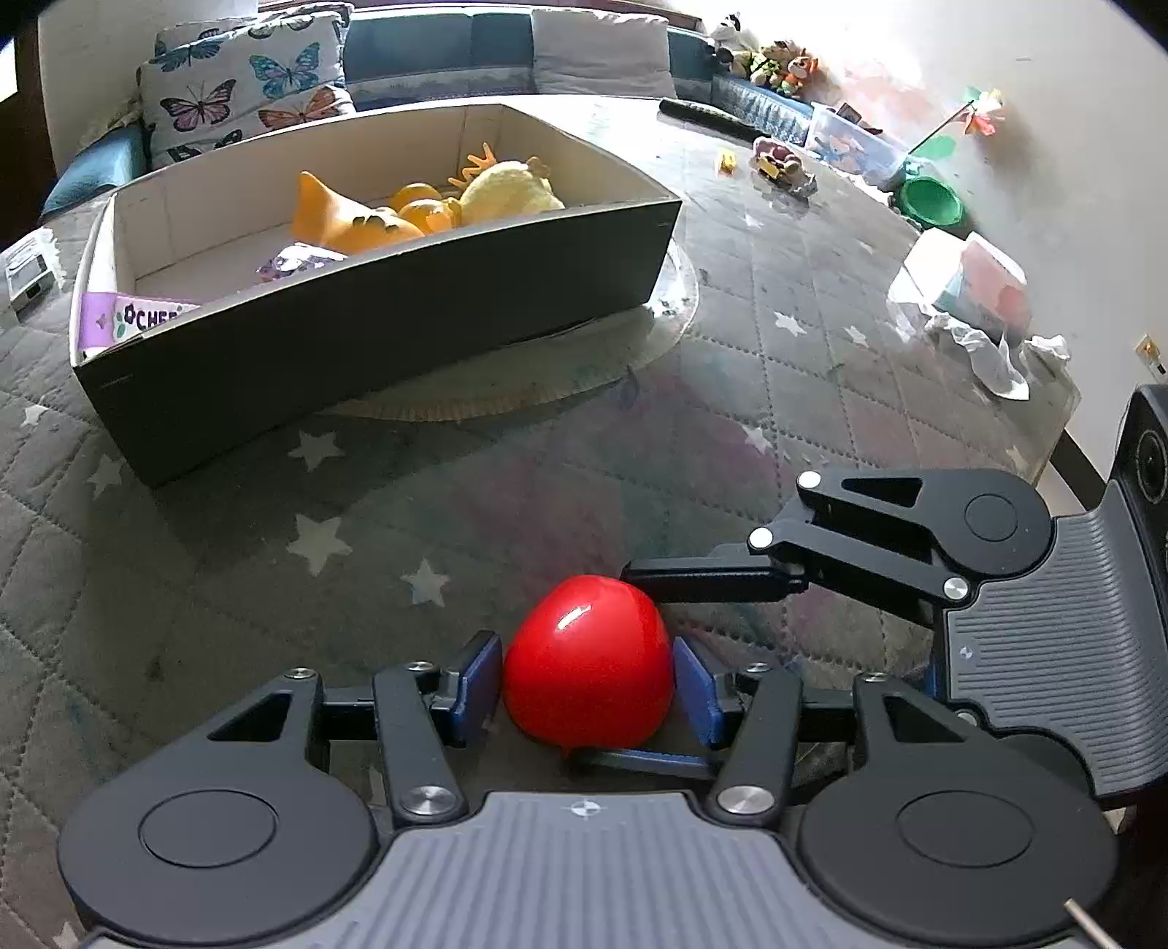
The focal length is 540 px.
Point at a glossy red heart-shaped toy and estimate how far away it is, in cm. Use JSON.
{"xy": [590, 663], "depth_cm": 14.1}
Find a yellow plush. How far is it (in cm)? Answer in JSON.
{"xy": [330, 219], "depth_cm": 21.3}
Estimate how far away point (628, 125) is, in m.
0.51
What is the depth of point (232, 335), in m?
0.15
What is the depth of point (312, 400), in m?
0.20
